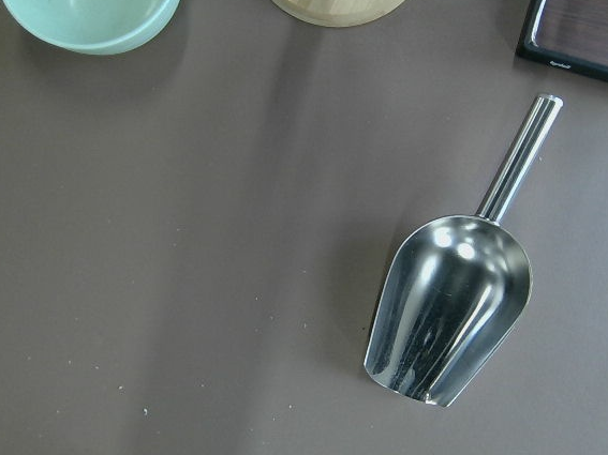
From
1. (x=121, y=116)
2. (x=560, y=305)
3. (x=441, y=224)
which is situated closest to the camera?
(x=441, y=224)

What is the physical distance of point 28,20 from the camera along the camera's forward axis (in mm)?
354

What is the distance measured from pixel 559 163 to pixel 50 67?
1.352 ft

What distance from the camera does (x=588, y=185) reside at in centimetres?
38.1

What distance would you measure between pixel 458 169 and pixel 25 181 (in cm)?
34.5

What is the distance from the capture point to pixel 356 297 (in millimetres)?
386

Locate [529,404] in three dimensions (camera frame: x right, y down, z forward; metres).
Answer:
(0.173, 0.136, 0.375)

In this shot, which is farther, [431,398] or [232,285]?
[232,285]

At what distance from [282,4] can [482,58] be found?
0.536 ft

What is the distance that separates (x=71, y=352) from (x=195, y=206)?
152mm

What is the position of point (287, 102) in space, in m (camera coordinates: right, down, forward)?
(-0.013, -0.100, 0.395)

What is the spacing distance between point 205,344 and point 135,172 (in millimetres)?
147

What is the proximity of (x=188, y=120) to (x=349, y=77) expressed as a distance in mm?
133

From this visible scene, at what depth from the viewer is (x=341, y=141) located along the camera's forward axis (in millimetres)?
392

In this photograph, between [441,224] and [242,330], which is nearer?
[441,224]

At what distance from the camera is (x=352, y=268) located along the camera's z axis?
0.387m

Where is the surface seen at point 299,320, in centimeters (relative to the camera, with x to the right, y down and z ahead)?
(-0.3, 7.3, 38.7)

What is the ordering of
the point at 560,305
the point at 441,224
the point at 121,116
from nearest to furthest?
1. the point at 441,224
2. the point at 560,305
3. the point at 121,116

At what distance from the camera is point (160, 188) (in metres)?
0.398

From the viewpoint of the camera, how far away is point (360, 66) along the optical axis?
0.394 meters

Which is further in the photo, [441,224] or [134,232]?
[134,232]

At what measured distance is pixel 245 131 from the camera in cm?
39.6

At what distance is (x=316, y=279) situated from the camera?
38.8 centimetres
